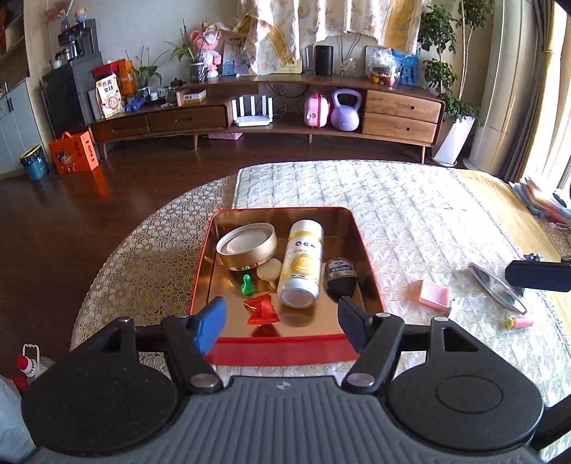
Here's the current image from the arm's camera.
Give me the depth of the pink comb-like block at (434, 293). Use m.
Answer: 0.303 meters
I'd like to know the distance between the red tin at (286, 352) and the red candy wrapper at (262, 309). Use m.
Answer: 0.055 meters
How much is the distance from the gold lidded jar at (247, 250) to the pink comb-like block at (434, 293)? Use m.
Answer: 0.243 meters
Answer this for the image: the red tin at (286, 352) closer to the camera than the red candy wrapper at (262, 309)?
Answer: yep
